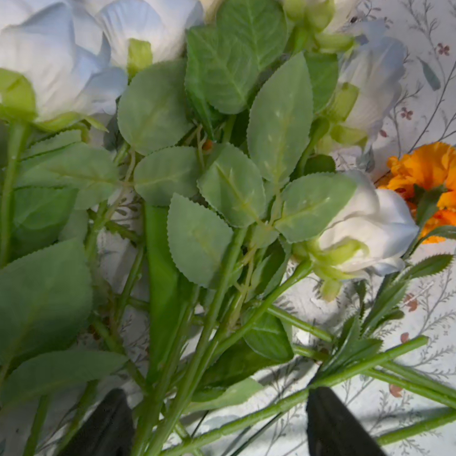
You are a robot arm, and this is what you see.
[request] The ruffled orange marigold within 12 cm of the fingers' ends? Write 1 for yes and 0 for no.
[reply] 0
